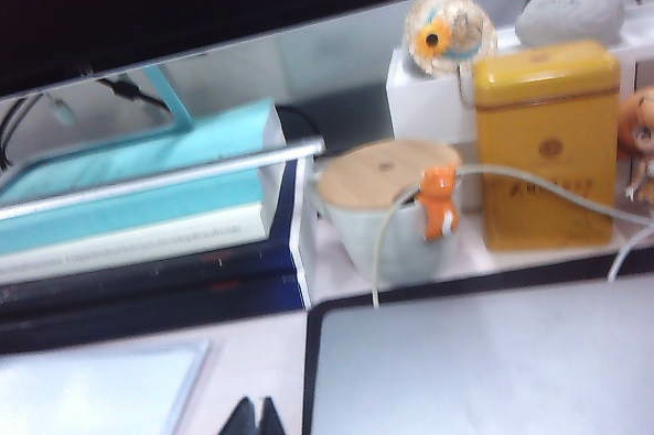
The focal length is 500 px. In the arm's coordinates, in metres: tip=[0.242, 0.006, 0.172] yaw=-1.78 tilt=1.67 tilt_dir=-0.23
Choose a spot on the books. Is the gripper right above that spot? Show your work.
Books: at (126, 232)
Where the gripper would land: below the image
Gap right in the image ≈ -0.159 m
Gap up in the image ≈ 0.269 m
Image right, in the arm's axes = (cos(yaw), sin(yaw)) = (cos(-1.78), sin(-1.78)) = (-0.208, -0.978)
Image up, in the arm's axes = (-sin(yaw), cos(yaw)) = (0.978, -0.208)
Move = gap right × image right + gap up × image up = -0.159 × (-0.208, -0.978) + 0.269 × (0.978, -0.208) = (0.296, 0.100) m
Target = tip + move = (0.242, 0.006) + (0.296, 0.100) = (0.538, 0.106) m
Length of the move = √(0.296² + 0.100²) = 0.312 m
Lined up (within 0.02 m)? 0.312 ≥ 0.02, so no
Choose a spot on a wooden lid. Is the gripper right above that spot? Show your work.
Wooden lid: at (373, 180)
Where the gripper would land: below the image
Gap right in the image ≈ 0.033 m
Gap up in the image ≈ 0.257 m
Image right, in the arm's axes = (cos(yaw), sin(yaw)) = (cos(-1.78), sin(-1.78)) = (-0.208, -0.978)
Image up, in the arm's axes = (-sin(yaw), cos(yaw)) = (0.978, -0.208)
Move = gap right × image right + gap up × image up = 0.033 × (-0.208, -0.978) + 0.257 × (0.978, -0.208) = (0.244, -0.086) m
Target = tip + move = (0.242, 0.006) + (0.244, -0.086) = (0.486, -0.080) m
Length of the move = √(0.244² + (-0.086)²) = 0.259 m
Lined up (within 0.02 m)? 0.259 ≥ 0.02, so no
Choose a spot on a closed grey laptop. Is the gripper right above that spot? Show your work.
Closed grey laptop: at (490, 381)
Where the gripper would land: below the image
Gap right in the image ≈ 0.066 m
Gap up in the image ≈ 0.116 m
Image right, in the arm's axes = (cos(yaw), sin(yaw)) = (cos(-1.78), sin(-1.78)) = (-0.208, -0.978)
Image up, in the arm's axes = (-sin(yaw), cos(yaw)) = (0.978, -0.208)
Move = gap right × image right + gap up × image up = 0.066 × (-0.208, -0.978) + 0.116 × (0.978, -0.208) = (0.100, -0.089) m
Target = tip + move = (0.242, 0.006) + (0.100, -0.089) = (0.342, -0.083) m
Length of the move = √(0.100² + (-0.089)²) = 0.134 m
Lined up (within 0.02 m)? 0.134 ≥ 0.02, so no
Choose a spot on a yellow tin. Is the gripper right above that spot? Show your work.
Yellow tin: at (547, 143)
Where the gripper would land: below the image
Gap right in the image ≈ 0.147 m
Gap up in the image ≈ 0.243 m
Image right, in the arm's axes = (cos(yaw), sin(yaw)) = (cos(-1.78), sin(-1.78)) = (-0.208, -0.978)
Image up, in the arm's axes = (-sin(yaw), cos(yaw)) = (0.978, -0.208)
Move = gap right × image right + gap up × image up = 0.147 × (-0.208, -0.978) + 0.243 × (0.978, -0.208) = (0.207, -0.194) m
Target = tip + move = (0.242, 0.006) + (0.207, -0.194) = (0.449, -0.188) m
Length of the move = √(0.207² + (-0.194)²) = 0.284 m
Lined up (within 0.02 m)? 0.284 ≥ 0.02, so no
